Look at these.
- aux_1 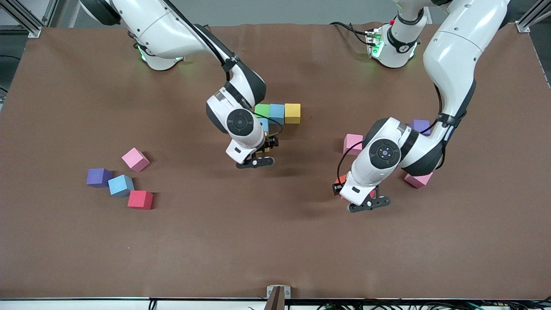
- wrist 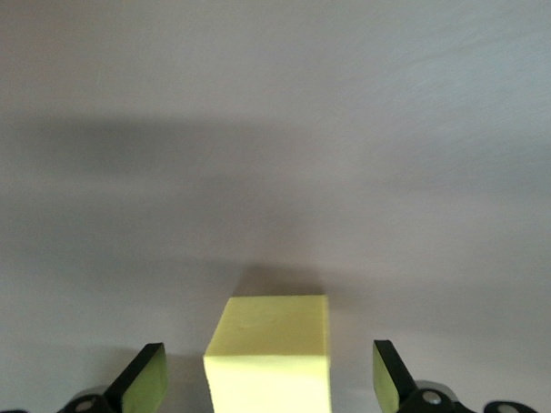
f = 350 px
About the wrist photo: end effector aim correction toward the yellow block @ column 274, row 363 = 2 millimeters right and 4 millimeters down
